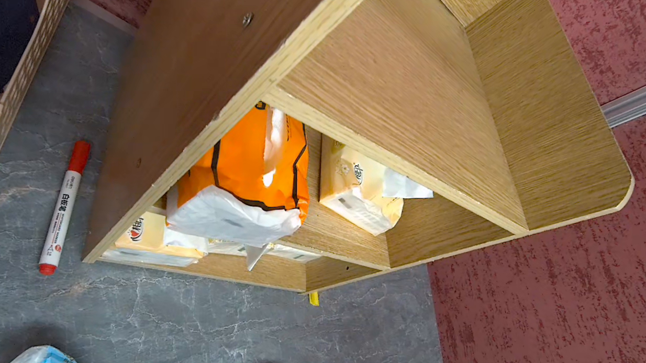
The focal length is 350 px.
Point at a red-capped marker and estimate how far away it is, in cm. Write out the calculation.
Location: (80, 155)
Opposite edges: (45, 274), (83, 140)
Size in pixels = √((83 − 45)² + (274 − 140)²) = 139 px
Actual size ≈ 14.5 cm
Distance = focal length × actual size ÷ size in pixels = 350 × 14.5 ÷ 139 = 36.5 cm
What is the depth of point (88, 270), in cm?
38.2
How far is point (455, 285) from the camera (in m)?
0.834
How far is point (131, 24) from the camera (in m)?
0.553
